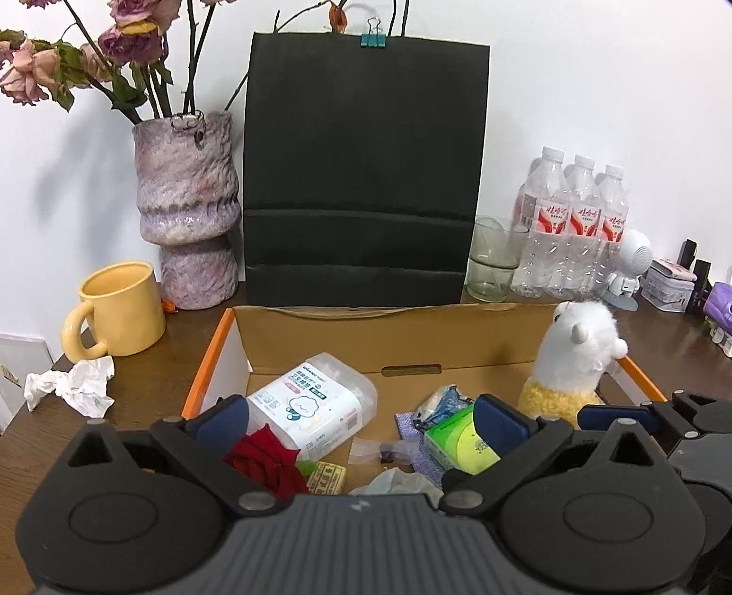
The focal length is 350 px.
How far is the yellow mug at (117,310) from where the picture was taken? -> 30.2 centimeters
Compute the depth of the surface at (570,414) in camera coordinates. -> 21.0 centimeters
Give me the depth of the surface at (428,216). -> 37.9 centimeters
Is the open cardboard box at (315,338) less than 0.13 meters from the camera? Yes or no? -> no
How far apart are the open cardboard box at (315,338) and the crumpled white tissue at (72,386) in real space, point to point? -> 25.4 centimeters
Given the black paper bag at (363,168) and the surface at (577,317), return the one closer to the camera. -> the surface at (577,317)
